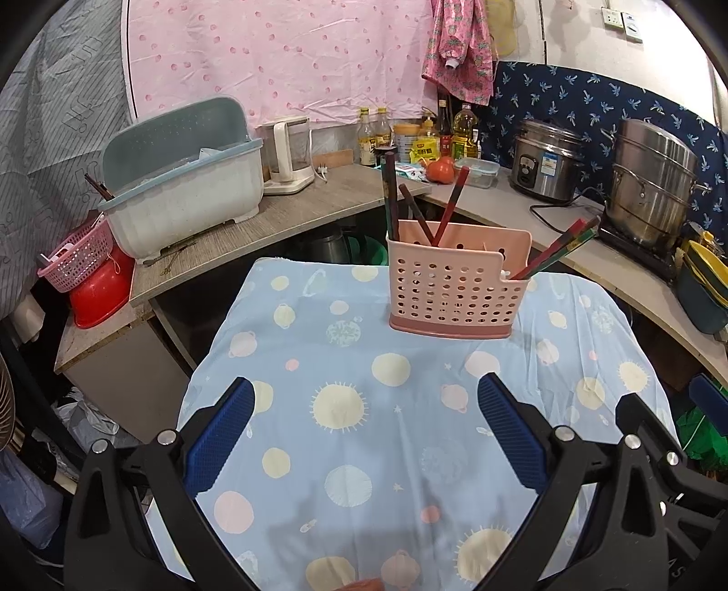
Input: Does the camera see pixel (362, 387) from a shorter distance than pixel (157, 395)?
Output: yes
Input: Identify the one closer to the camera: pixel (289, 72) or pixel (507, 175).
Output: pixel (289, 72)
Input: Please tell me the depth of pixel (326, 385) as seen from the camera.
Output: 33.8 cm
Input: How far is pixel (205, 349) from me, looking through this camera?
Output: 77.8 cm
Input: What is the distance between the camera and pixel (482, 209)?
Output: 68.8 cm
